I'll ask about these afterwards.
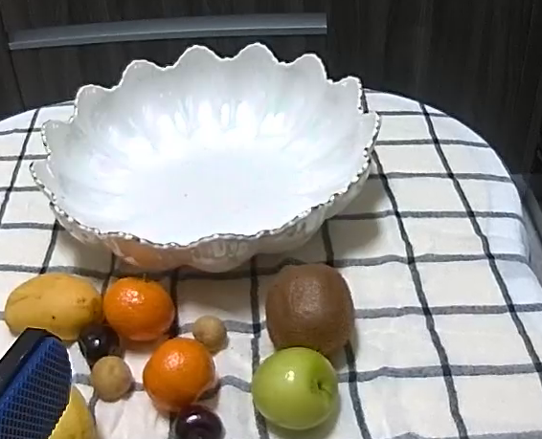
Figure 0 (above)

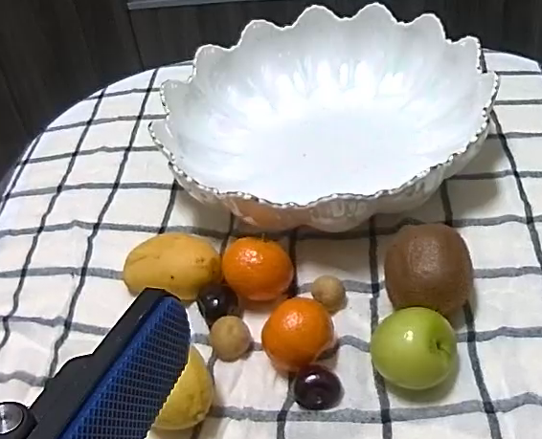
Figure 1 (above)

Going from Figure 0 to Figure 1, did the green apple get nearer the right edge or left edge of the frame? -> right edge
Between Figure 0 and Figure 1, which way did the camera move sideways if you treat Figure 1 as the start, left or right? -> right
